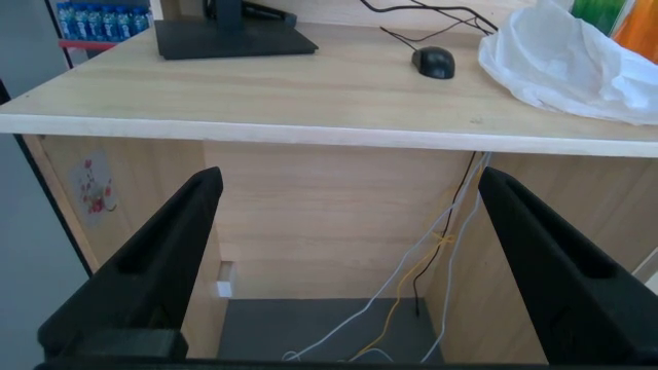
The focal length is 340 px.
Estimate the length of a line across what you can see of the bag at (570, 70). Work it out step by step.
Physical size ≈ 21.9 cm
Edges: (504, 24), (648, 125)
Apparent size = √((648 − 504)² + (125 − 24)²) = 176 px
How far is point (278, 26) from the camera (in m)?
0.566
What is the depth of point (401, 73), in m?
0.473
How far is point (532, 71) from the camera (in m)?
0.402
